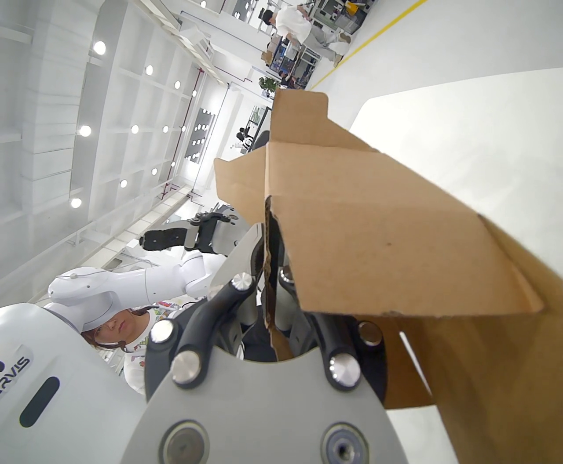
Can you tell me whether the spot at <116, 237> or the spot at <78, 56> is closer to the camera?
spot at <78, 56>
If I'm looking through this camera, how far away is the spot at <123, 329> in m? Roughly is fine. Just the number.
0.7
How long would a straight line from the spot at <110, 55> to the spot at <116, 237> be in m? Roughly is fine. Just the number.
4.2
